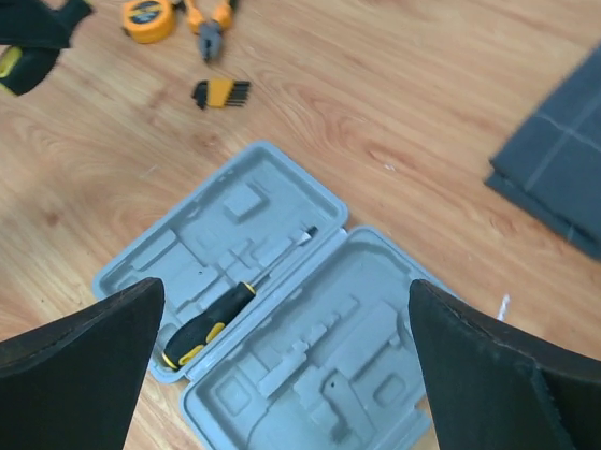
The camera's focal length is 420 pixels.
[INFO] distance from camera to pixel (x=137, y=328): 0.126 m
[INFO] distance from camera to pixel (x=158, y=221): 0.365 m
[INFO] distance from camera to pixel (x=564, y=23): 0.437 m
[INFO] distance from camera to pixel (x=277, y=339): 0.325 m
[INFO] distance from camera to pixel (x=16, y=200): 0.428 m
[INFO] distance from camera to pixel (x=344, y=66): 0.450 m
